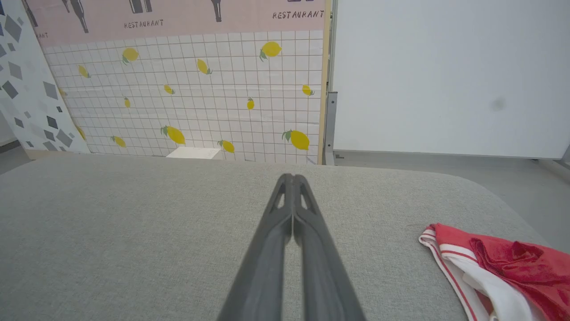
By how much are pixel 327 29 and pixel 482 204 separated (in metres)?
0.680

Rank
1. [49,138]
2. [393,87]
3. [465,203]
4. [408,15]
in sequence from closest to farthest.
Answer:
[465,203] < [408,15] < [393,87] < [49,138]

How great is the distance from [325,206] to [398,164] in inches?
37.98

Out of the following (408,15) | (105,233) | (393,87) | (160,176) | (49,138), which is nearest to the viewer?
(105,233)

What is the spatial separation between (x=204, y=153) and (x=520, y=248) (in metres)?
1.014

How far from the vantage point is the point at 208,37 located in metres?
0.816

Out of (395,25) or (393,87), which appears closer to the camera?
(395,25)

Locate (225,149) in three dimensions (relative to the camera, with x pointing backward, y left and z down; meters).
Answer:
(-1.046, 0.281, -0.046)

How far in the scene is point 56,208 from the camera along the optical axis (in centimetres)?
34.1

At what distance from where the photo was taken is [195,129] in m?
1.019

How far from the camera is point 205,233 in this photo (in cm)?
28.6

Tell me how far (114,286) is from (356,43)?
104.9 cm

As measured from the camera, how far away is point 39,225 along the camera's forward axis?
0.309 meters

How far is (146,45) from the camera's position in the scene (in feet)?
2.830

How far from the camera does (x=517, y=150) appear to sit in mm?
1021

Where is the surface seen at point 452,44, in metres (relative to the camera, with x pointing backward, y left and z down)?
(-0.868, -0.678, -0.465)

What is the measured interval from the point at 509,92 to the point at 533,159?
0.436m

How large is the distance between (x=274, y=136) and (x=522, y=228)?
2.625 feet

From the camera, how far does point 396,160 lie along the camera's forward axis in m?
1.142

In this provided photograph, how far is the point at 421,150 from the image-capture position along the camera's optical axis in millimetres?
1093

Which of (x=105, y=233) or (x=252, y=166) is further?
(x=252, y=166)

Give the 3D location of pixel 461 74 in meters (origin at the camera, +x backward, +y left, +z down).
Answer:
(-0.910, -0.749, -0.361)

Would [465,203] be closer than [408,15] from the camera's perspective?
Yes
